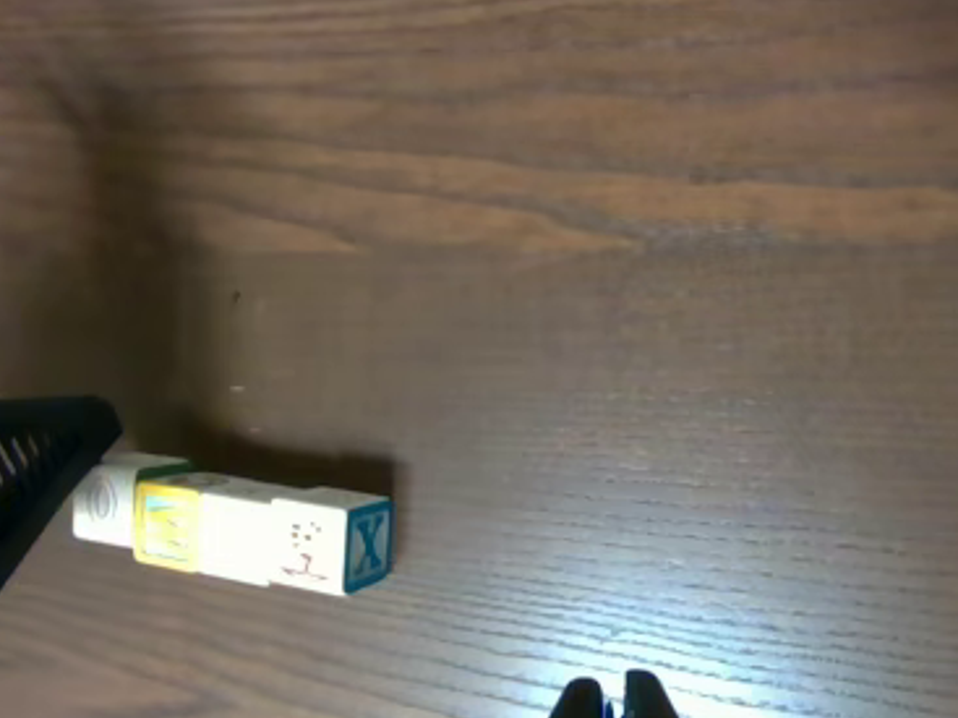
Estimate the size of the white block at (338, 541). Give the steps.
Real size: about 3.6 cm
Edge pixels: (284, 540), (391, 543)
Size in the image = sqrt((391 - 284)^2 + (543 - 540)^2) = 107 px
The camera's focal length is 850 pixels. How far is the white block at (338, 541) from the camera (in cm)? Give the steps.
Depth = focal length * real size / size in the image = 850 * 3.6 / 107 = 28.6 cm
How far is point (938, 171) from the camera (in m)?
0.25
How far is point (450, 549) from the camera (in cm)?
30.4
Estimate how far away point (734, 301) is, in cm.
26.7
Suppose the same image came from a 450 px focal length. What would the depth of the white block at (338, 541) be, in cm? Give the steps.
Depth = focal length * real size / size in the image = 450 * 3.6 / 107 = 15.1 cm
